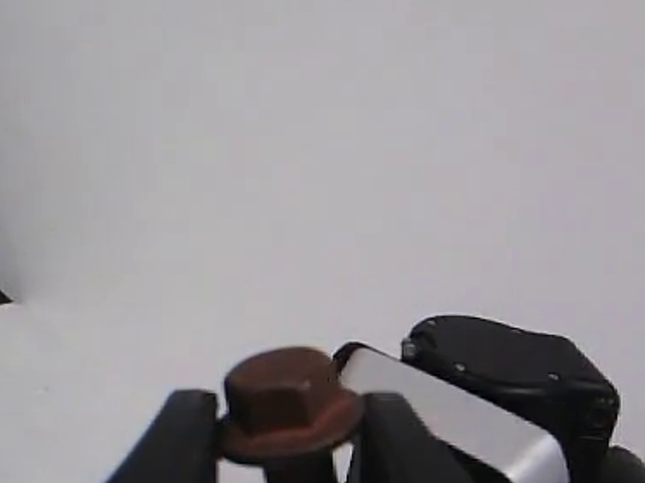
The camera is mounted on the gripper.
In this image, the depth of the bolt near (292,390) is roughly 106 mm.
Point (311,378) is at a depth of 108 mm.
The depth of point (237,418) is 109 mm.
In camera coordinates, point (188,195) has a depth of 715 mm.
